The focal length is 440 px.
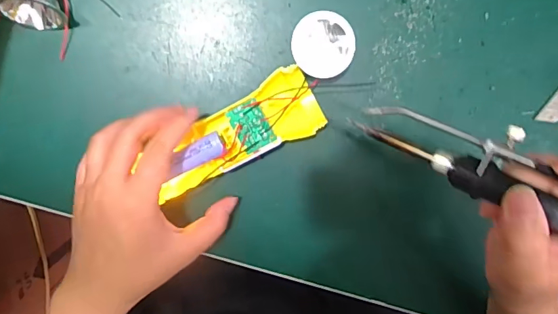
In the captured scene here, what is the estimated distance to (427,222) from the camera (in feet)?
1.193

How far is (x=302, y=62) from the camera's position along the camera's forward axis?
319mm

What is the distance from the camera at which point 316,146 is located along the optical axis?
354 millimetres

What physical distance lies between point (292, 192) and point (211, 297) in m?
0.168

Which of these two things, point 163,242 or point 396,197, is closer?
point 163,242

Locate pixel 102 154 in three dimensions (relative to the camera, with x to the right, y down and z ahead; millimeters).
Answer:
(-118, -2, 296)

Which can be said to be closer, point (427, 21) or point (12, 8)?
point (12, 8)

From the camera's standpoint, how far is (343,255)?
14.33 inches

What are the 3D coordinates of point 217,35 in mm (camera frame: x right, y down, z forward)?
(-47, -94, 341)

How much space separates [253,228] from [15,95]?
0.211 metres

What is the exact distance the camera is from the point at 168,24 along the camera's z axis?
13.34 inches

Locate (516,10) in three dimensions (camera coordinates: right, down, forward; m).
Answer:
(0.186, -0.115, 0.345)

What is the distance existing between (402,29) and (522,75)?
0.339 ft

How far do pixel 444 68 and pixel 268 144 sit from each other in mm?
154

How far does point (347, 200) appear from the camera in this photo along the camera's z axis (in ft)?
1.190

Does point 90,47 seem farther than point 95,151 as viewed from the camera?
Yes

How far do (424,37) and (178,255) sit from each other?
0.815ft

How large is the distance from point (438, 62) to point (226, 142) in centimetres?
17.9

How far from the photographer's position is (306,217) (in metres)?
0.360

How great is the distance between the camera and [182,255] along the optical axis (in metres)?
0.312

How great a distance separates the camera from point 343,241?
1.195 feet
